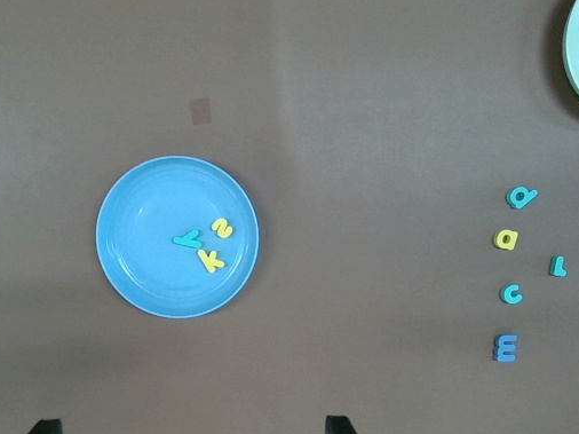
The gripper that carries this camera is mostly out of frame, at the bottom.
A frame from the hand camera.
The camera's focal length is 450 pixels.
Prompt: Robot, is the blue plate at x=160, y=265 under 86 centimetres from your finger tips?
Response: Yes

